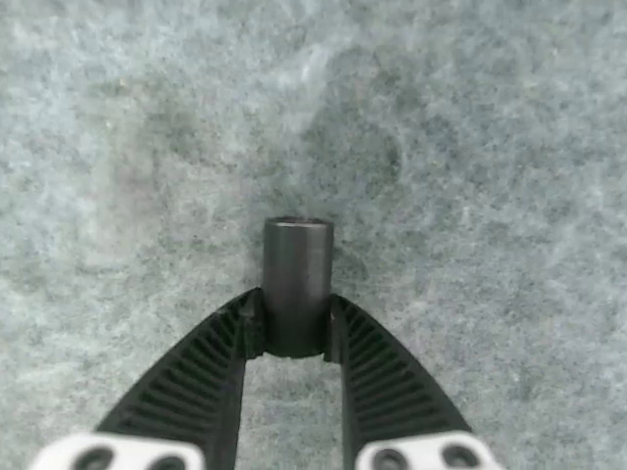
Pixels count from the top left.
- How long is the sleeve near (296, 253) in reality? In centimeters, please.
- 3.7 centimeters
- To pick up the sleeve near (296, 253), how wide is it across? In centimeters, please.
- 1.9 centimeters
